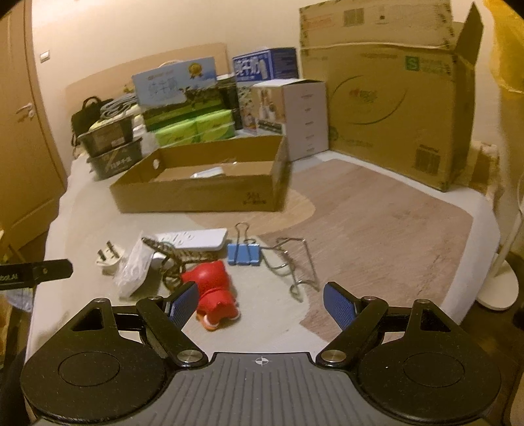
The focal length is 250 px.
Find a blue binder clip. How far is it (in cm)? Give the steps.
Position in the image: (246, 252)
Edges: (228, 243), (258, 243)
Apparent size = 258 - 228 = 30 px
Physical size ≈ 3.9 cm
Distance = focal length * physical size / apparent size = 250 * 3.9 / 30 = 32.5 cm
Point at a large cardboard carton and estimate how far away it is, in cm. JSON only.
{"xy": [401, 105], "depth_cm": 37.8}
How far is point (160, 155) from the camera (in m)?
0.60
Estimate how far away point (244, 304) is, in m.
0.26
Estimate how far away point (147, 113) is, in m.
0.65
